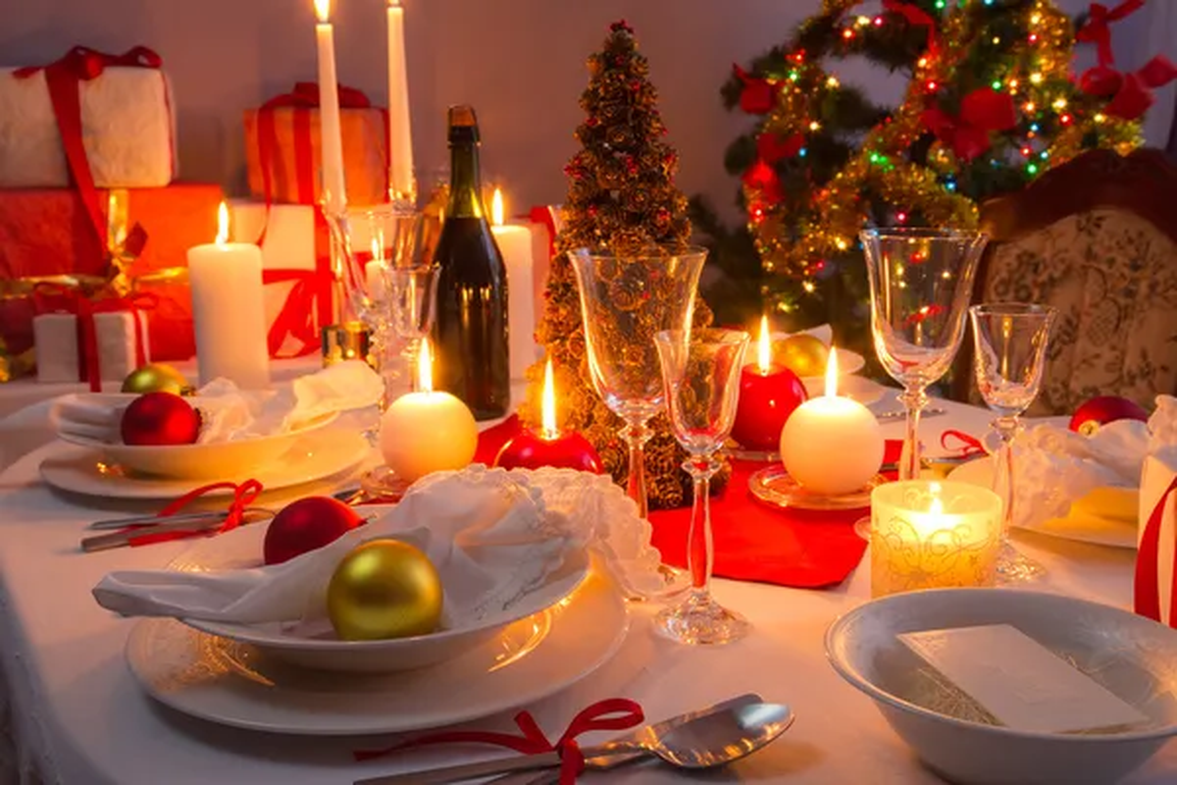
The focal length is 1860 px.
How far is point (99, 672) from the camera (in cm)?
106.3
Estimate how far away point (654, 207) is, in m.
1.39
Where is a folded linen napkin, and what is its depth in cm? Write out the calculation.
Pixel: (452, 532)
Edges: (99, 603), (644, 521)
Size in pixels = sqrt((644 - 99)**2 + (603 - 521)**2) = 551 px
Actual size ~ 32.4 cm
Distance from the camera = focal length * actual size / size in pixels = 1860 * 32.4 / 551 = 109.4 cm
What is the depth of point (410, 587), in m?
1.01
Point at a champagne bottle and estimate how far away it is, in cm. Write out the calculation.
Pixel: (469, 283)
Edges: (458, 106), (477, 417)
Size in pixels = sqrt((477 - 458)**2 + (417 - 106)**2) = 312 px
Actual size ~ 28.3 cm
Distance from the camera = focal length * actual size / size in pixels = 1860 * 28.3 / 312 = 168.7 cm
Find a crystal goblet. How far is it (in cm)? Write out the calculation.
Pixel: (703, 436)
Edges: (699, 640), (703, 330)
Size in pixels = sqrt((703 - 699)**2 + (640 - 330)**2) = 310 px
Actual size ~ 18.5 cm
Distance from the camera = focal length * actual size / size in pixels = 1860 * 18.5 / 310 = 111.0 cm
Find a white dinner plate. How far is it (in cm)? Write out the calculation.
Pixel: (393, 695)
Edges: (150, 691), (620, 644)
Size in pixels = sqrt((620 - 150)**2 + (691 - 644)**2) = 472 px
Actual size ~ 25.8 cm
Distance from the camera = focal length * actual size / size in pixels = 1860 * 25.8 / 472 = 101.7 cm
